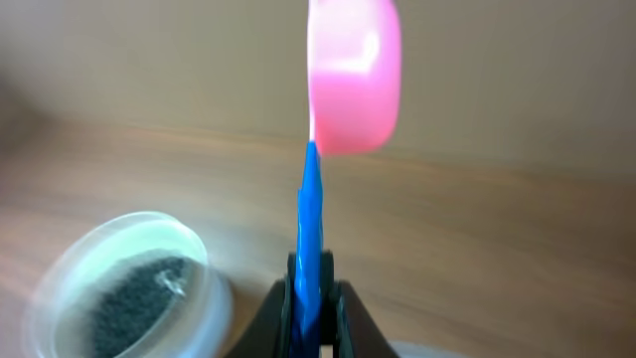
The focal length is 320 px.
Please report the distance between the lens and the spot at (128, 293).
376 mm
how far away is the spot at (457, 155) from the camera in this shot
470 mm
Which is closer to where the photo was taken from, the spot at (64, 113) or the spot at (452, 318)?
the spot at (452, 318)
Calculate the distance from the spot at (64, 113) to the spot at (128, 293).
681 mm
